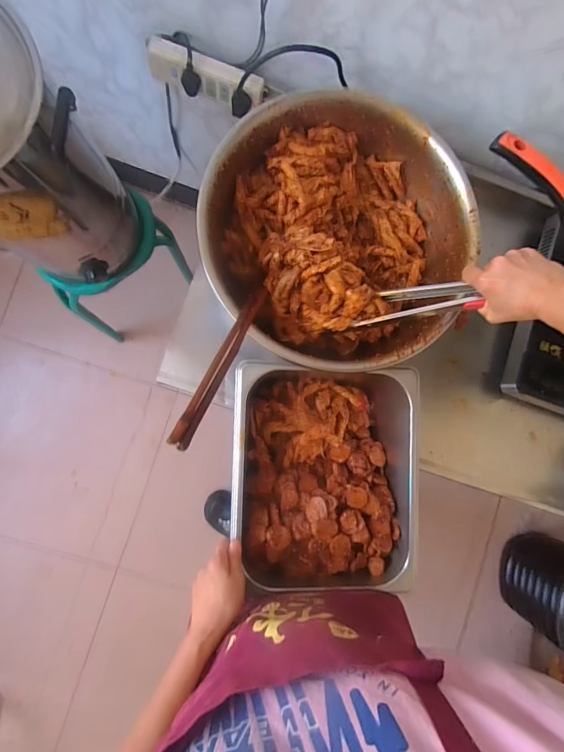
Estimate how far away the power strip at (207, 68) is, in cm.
64.4
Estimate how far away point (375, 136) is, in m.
0.506
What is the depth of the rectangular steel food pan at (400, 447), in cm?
57.7
